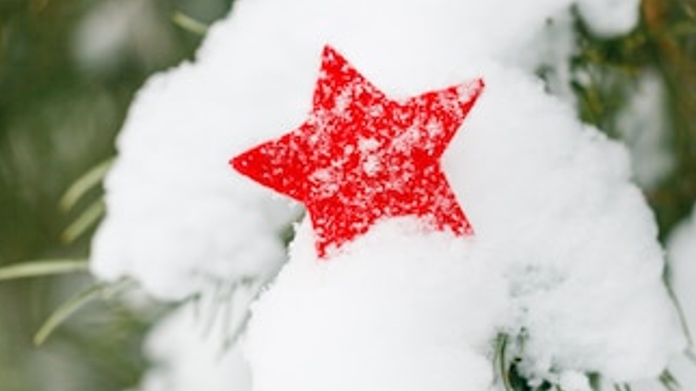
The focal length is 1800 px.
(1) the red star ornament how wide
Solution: 5.0 cm
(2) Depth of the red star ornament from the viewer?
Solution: 42.7 cm
